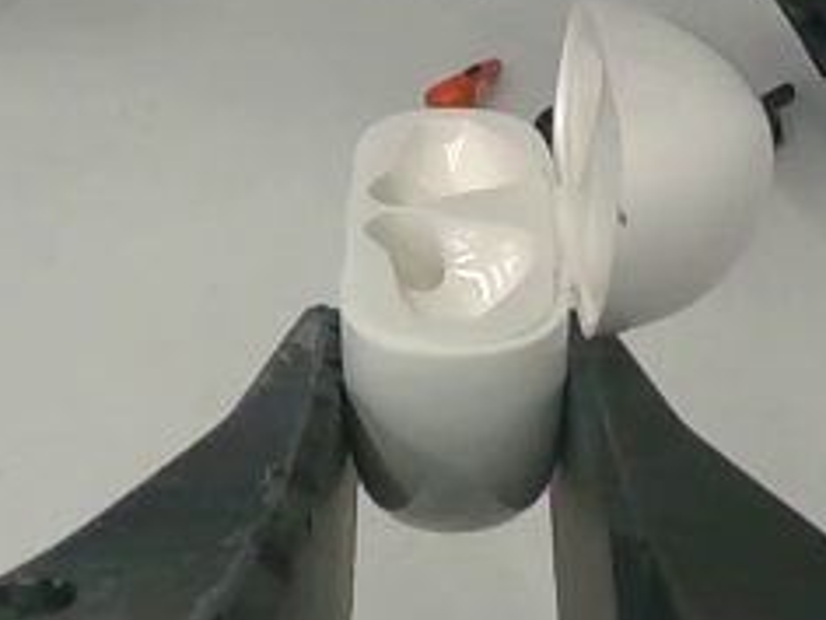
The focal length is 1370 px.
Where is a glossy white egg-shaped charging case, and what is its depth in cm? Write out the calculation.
Pixel: (481, 239)
Opposite edges: (360, 427), (686, 37)
Size in the image = √((686 - 360)² + (427 - 37)²) = 508 px
Physical size ≈ 4.7 cm
Depth = focal length × physical size / size in the image = 1370 × 4.7 / 508 = 12.7 cm
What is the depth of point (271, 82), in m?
0.452
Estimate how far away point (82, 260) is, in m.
0.397
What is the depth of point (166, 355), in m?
0.371
